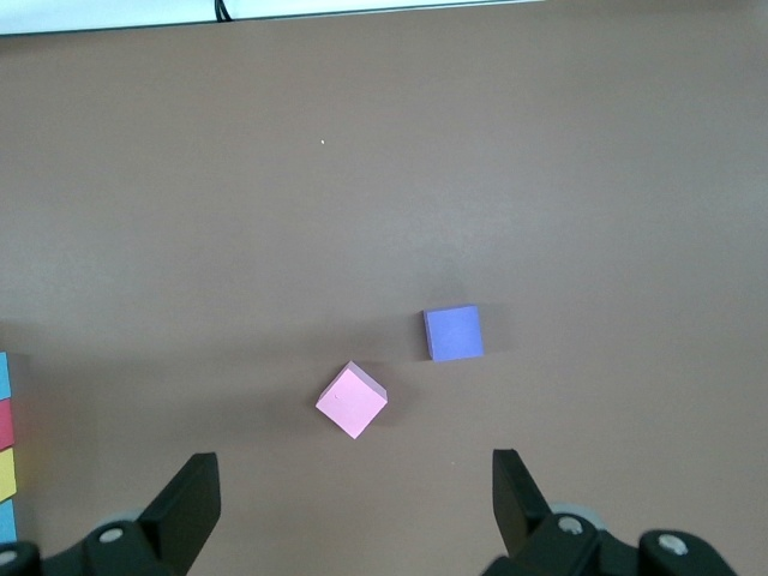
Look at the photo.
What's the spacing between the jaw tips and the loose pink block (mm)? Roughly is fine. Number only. 391
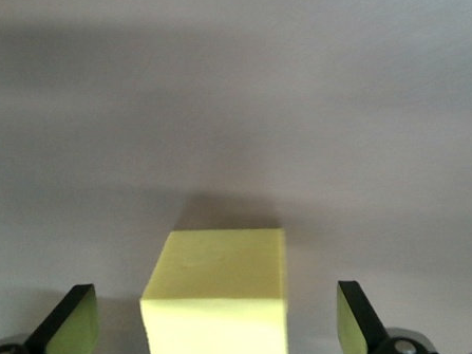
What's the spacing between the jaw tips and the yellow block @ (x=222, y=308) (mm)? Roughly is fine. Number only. 8
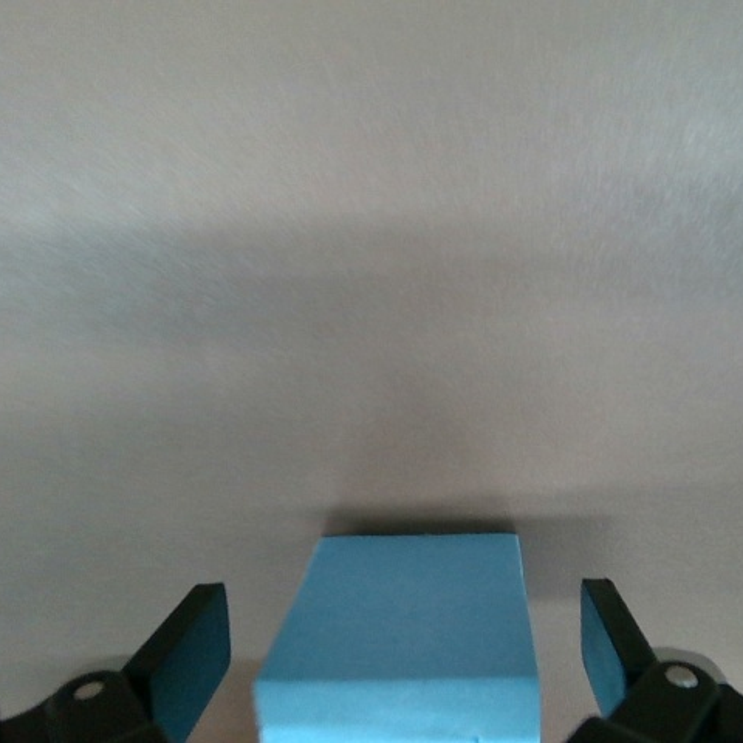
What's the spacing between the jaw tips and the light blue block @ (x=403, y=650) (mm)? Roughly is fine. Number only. 38
